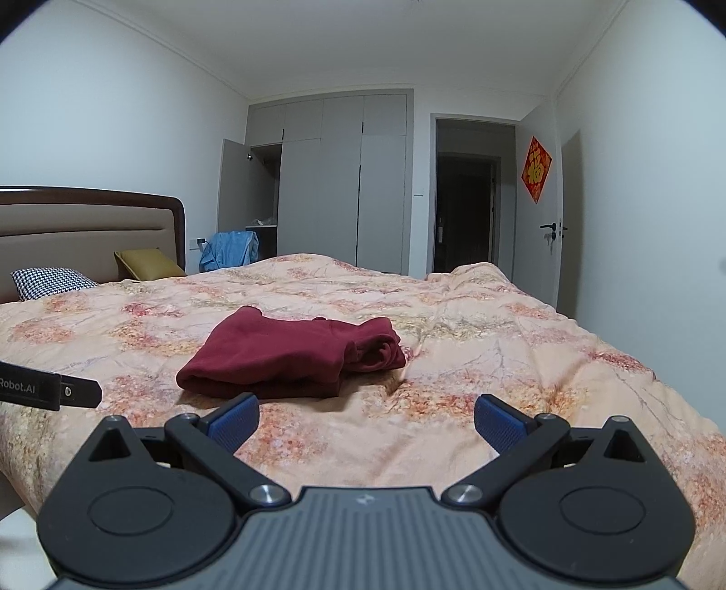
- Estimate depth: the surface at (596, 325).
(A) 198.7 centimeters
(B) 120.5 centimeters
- A
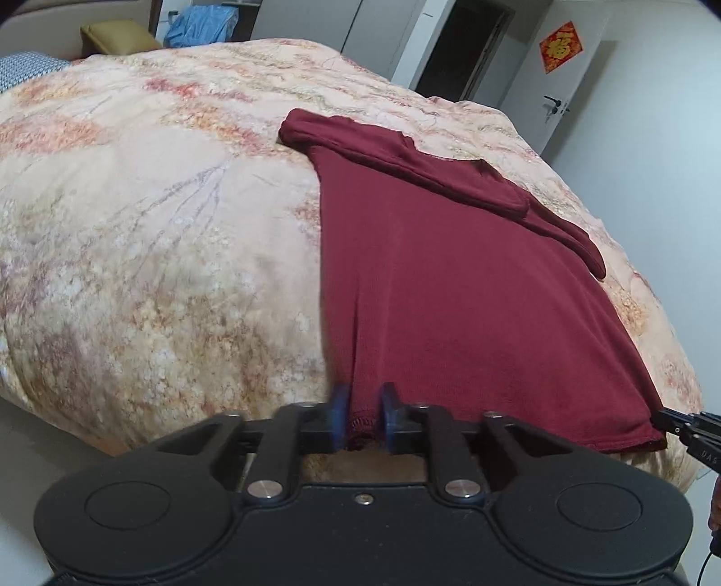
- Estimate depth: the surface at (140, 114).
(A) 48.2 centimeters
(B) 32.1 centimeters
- B
